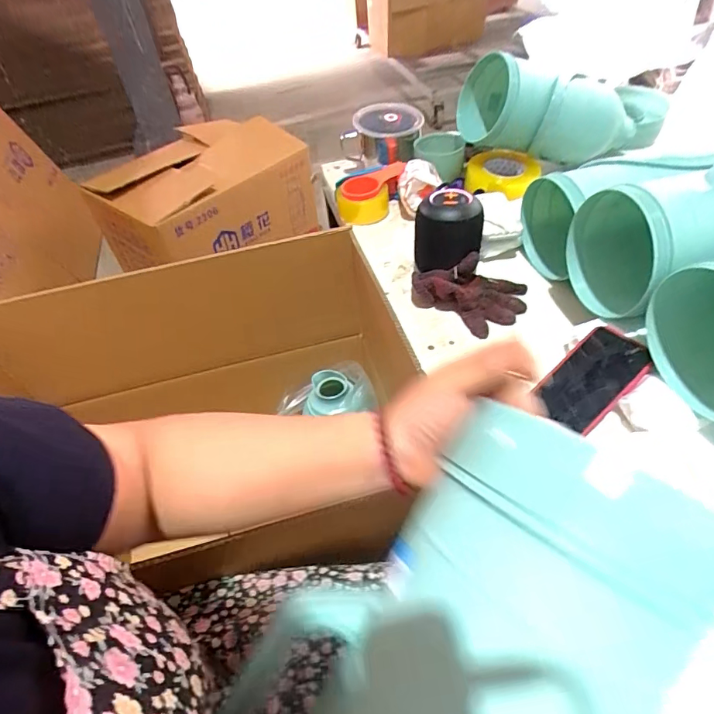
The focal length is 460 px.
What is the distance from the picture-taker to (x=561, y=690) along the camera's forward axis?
18.6 centimetres

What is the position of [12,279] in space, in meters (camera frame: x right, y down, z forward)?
(-1.195, -0.269, 1.561)

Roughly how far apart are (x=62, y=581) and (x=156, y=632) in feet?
0.178

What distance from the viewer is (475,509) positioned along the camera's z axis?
225mm

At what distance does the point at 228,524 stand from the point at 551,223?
2.379 ft

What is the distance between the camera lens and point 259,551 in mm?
483

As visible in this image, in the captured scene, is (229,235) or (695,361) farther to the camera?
(229,235)

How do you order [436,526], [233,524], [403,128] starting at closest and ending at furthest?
[436,526] → [233,524] → [403,128]

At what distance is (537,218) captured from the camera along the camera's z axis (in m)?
0.801

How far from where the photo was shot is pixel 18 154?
6.696 ft

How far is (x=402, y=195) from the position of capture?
0.880 meters

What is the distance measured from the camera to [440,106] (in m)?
2.525

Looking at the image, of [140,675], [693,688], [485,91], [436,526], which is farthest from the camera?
[485,91]

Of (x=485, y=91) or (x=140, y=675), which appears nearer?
(x=140, y=675)

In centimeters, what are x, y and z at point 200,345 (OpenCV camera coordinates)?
(-38.7, -2.7, 111.7)

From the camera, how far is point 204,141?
69.16 inches

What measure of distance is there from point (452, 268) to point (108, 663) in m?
0.642

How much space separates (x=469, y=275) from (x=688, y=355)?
1.053ft

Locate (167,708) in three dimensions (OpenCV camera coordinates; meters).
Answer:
(-0.086, 0.159, 0.200)

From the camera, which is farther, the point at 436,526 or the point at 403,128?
the point at 403,128

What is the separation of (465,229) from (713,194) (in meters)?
0.291

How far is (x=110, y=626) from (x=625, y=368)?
0.594 meters

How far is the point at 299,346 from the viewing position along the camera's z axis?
1.008 meters
